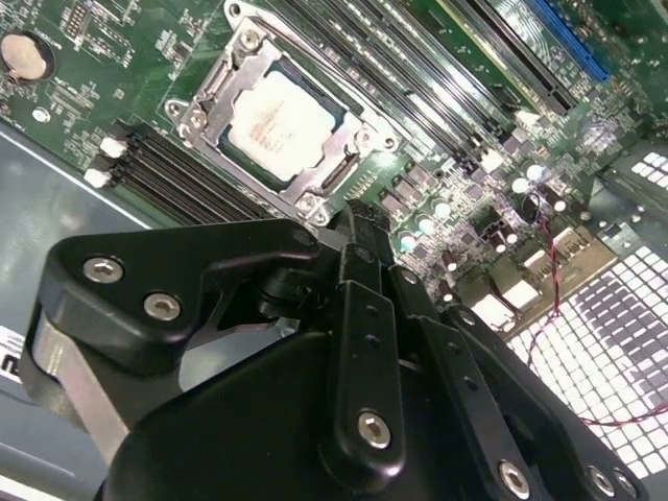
- distance camera the spot at <616, 19>
- Roughly 14.0 centimeters
- Is the spot at <471, 169> in excess of 30 centimeters from the lens?
- No
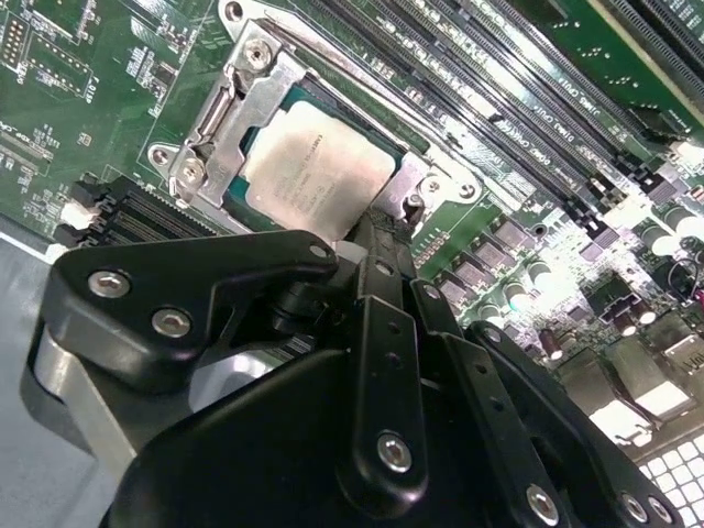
- distance camera the spot at <620, 123>
- Roughly 13.4 centimeters
- Is the spot at <473, 36> in excess of 6 centimeters from the lens?
- Yes
